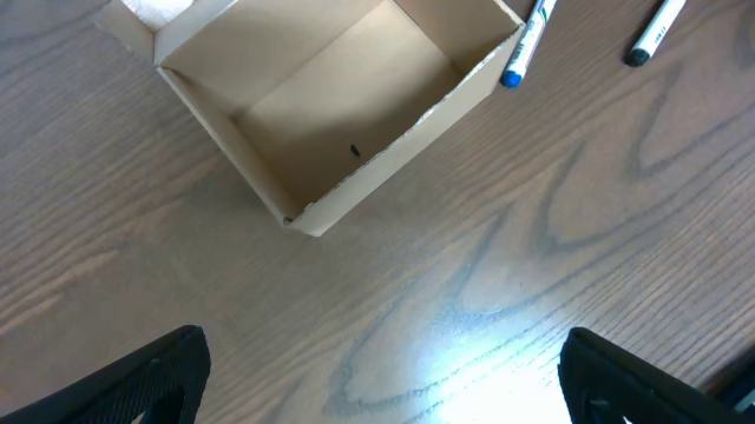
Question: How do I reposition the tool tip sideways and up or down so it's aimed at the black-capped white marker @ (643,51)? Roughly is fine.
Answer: 216 millimeters to the right, 55 millimeters up

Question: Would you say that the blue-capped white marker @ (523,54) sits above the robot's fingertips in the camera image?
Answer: yes

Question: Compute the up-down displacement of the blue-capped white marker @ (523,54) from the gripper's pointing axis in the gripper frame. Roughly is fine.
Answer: 51 millimeters up

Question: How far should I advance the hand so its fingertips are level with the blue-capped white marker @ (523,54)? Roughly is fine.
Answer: 272 millimeters

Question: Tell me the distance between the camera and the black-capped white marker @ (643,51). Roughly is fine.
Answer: 311 millimeters

